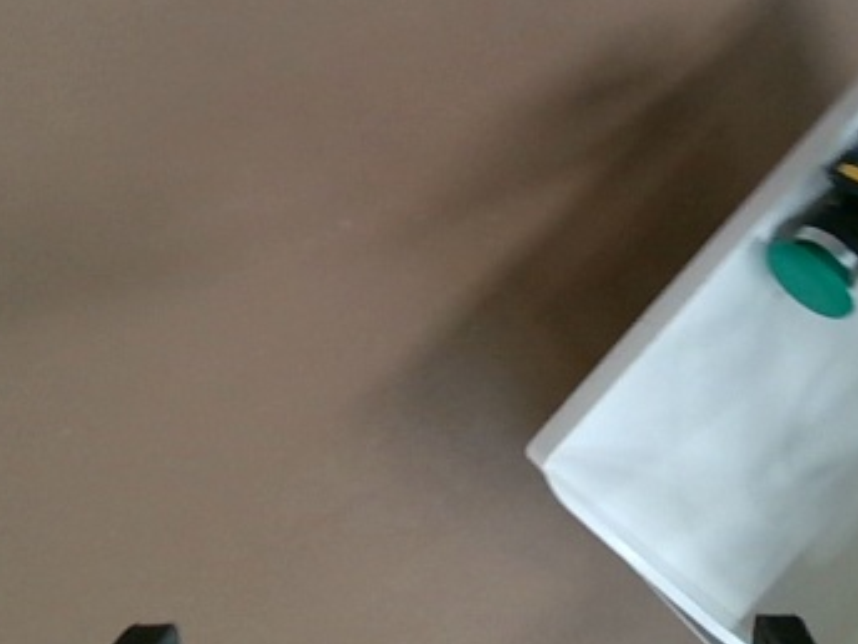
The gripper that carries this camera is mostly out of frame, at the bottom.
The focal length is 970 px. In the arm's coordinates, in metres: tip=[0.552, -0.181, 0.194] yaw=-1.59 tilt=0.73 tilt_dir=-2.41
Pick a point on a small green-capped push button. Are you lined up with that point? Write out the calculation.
Small green-capped push button: pixel (819, 273)
Going straight down, the gripper lands at: (167, 171)
Gap right in the picture ≈ 0.198 m
Gap up in the picture ≈ -0.057 m
Picture right, in the arm's axes = (cos(yaw), sin(yaw)) = (cos(-1.59), sin(-1.59)) = (-0.019, -1.000)
Picture up, in the arm's axes = (-sin(yaw), cos(yaw)) = (1.000, -0.019)
Move = gap right * picture right + gap up * picture up = 0.198 * (-0.019, -1.000) + (-0.057) * (1.000, -0.019) = (-0.061, -0.197) m
Goal = tip + move = (0.552, -0.181) + (-0.061, -0.197) = (0.491, -0.378) m
Length of the move = sqrt((-0.061)^2 + (-0.197)^2) = 0.206 m
Lined up (within 0.02 m)? 0.206 >= 0.02, so no
